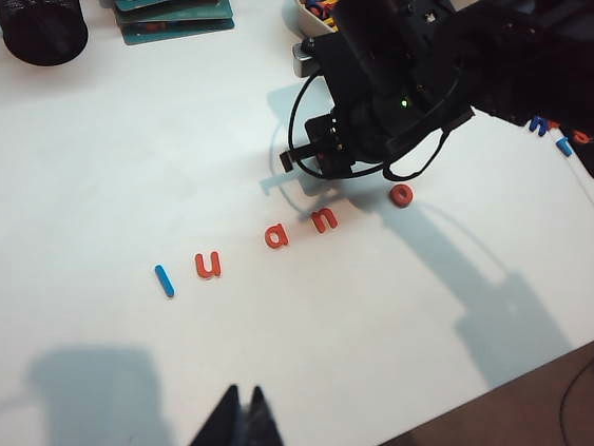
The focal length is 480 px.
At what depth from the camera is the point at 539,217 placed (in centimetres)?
56.3

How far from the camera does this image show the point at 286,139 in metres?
0.53

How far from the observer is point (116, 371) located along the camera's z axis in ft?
1.33

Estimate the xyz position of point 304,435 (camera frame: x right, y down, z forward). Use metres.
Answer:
(0.006, 0.184, 0.420)

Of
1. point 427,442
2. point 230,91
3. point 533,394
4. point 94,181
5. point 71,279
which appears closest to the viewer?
point 71,279

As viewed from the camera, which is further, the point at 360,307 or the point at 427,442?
the point at 427,442

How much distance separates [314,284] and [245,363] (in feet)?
0.33

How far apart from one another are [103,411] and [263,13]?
47.3 centimetres

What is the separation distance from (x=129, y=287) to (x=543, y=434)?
118.5 cm

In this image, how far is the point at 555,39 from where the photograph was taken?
0.785 ft

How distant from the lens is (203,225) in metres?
0.47

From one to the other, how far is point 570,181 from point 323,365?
390 millimetres

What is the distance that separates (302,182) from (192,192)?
0.12 meters

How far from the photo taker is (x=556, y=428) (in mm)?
1225

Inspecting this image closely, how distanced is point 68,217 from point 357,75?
29.4 centimetres

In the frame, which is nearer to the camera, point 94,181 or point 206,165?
point 94,181

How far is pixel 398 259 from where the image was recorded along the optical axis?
50.4cm

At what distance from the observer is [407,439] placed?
113.4 centimetres

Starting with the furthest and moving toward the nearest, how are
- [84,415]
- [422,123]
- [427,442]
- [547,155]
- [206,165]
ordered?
[427,442] → [547,155] → [206,165] → [84,415] → [422,123]

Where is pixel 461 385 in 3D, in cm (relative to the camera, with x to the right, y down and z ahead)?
(15.8, 15.6, 46.7)

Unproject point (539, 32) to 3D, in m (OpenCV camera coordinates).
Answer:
(0.122, -0.096, 0.242)

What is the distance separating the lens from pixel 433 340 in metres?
0.48

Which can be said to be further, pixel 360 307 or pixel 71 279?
pixel 360 307
